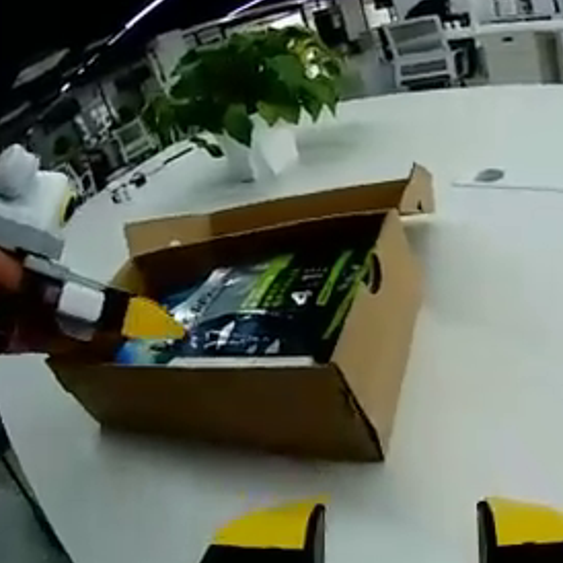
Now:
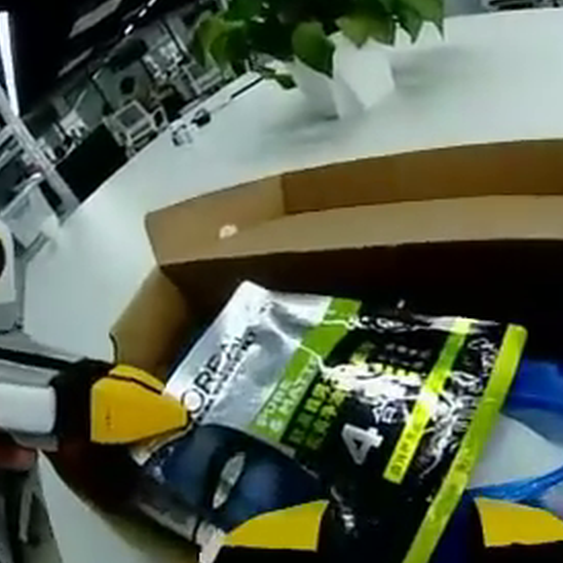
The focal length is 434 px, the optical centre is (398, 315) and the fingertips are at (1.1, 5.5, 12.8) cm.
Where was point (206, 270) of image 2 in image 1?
[161, 262]
